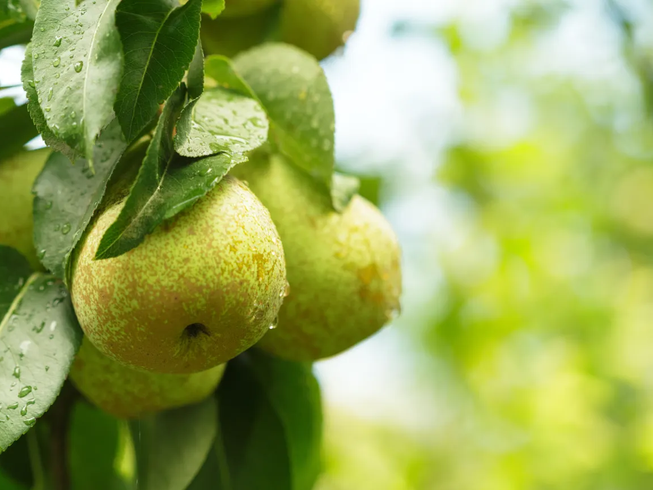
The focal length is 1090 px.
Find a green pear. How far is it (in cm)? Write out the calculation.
Position in the image: (184, 284)
Opposite edges: (81, 326), (281, 246)
Size in the image = √((281 - 81)² + (326 - 246)²) = 215 px
True size ≈ 6.7 cm
Distance from the camera = focal length × true size / size in the image = 1090 × 6.7 / 215 = 34.0 cm
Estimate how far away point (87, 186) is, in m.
0.382
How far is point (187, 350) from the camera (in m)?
0.356
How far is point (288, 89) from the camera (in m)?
0.427
